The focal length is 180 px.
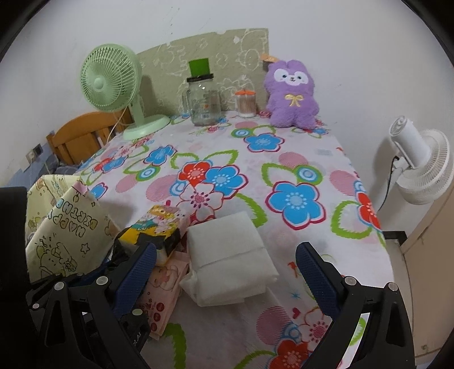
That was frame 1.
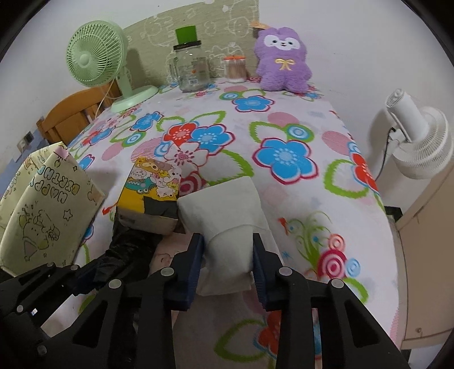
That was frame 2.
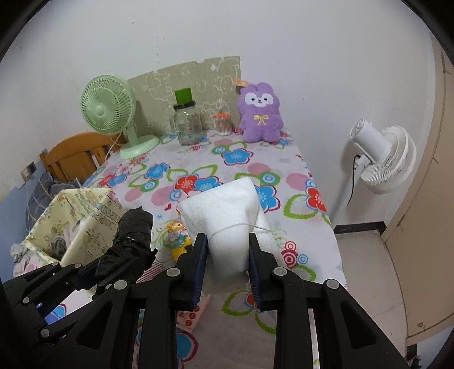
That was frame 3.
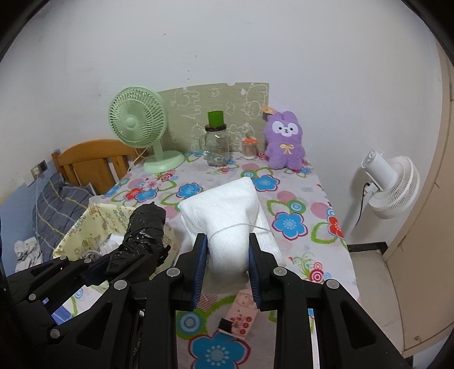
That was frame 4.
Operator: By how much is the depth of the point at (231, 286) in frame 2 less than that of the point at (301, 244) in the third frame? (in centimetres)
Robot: 13.4 cm.
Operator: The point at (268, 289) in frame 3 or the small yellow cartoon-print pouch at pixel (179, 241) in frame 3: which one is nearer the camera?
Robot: The point at (268, 289) in frame 3.
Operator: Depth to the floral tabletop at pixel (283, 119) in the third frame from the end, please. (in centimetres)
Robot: 25.9 cm.
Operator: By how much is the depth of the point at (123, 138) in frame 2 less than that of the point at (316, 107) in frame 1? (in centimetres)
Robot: 6.9 cm.
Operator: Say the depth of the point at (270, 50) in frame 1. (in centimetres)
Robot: 37.1 cm.
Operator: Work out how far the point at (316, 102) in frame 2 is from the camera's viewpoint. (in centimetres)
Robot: 30.7 cm.
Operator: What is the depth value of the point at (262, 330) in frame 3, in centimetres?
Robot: 15.3 cm.
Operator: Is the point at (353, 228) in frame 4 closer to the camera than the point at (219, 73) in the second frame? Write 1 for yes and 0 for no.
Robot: 0
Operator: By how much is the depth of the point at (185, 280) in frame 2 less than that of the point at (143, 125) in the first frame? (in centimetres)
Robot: 41.4 cm.
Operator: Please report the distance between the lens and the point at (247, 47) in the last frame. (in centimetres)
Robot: 45.7 cm.
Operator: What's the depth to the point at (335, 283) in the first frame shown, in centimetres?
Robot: 6.4 cm.
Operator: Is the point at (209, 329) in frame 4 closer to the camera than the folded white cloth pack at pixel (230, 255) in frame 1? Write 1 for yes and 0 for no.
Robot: 0
